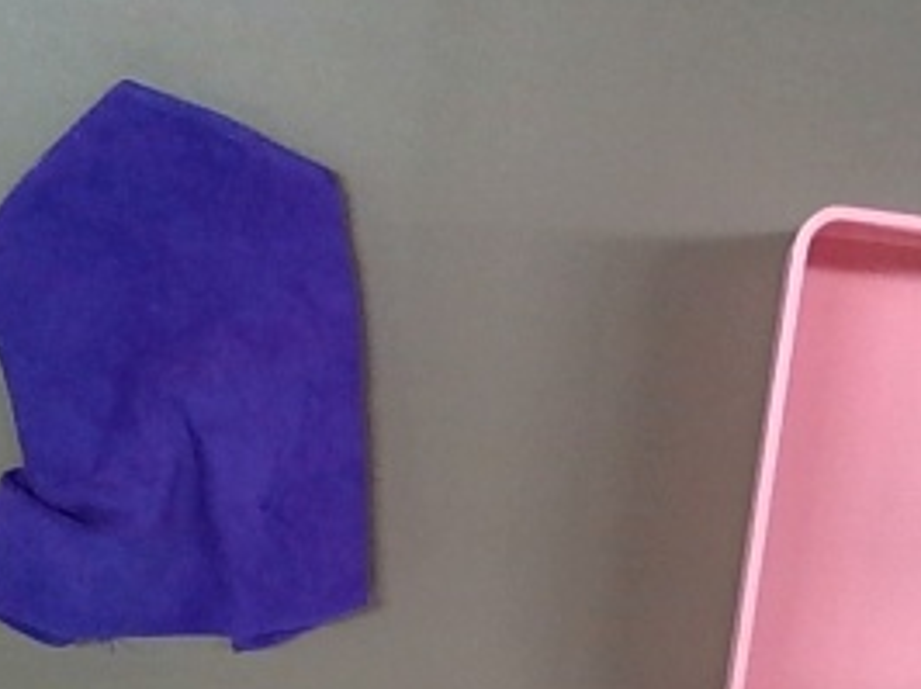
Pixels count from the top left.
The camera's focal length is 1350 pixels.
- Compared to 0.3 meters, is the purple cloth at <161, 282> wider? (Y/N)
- N
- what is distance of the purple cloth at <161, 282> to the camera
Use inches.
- 21.1 inches
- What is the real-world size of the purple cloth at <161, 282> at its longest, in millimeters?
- 219 millimeters
